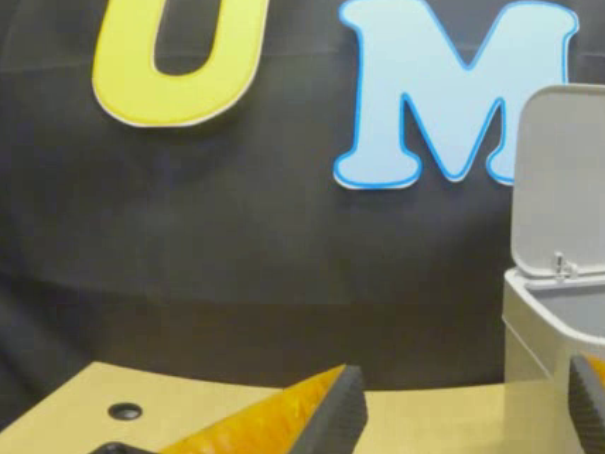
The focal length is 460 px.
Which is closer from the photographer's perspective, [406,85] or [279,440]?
[279,440]

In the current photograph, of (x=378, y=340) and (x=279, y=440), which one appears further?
(x=378, y=340)

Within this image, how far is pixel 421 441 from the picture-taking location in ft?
1.822

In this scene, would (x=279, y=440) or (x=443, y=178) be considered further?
(x=443, y=178)

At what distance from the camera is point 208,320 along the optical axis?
0.698m

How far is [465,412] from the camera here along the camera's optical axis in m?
0.614

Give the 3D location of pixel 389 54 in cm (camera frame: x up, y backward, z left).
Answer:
(27.7, -59.3, -11.2)

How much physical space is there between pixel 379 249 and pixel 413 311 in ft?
0.405

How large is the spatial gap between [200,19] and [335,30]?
0.218 m

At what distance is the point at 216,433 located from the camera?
0.354 ft

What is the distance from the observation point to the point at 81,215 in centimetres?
69.4

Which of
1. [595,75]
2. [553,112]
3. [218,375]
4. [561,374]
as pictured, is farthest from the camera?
[218,375]

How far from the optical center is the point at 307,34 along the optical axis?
2.008 ft

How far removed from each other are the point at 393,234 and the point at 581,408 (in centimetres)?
54.6

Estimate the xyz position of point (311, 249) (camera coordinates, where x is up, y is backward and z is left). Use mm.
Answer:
(-37, -665, -12)

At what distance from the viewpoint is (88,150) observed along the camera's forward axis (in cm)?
67.5

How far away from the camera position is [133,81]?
2.112ft

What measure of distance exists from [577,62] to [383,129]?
0.343 metres

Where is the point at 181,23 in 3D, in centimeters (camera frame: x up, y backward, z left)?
(33.9, -63.1, 21.3)

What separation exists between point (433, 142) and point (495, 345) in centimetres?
38.3

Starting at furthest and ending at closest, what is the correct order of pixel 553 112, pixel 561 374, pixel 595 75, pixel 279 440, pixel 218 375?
pixel 218 375 > pixel 595 75 > pixel 553 112 > pixel 561 374 > pixel 279 440

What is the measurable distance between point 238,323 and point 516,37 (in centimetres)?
65.7

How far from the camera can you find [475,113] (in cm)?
59.3
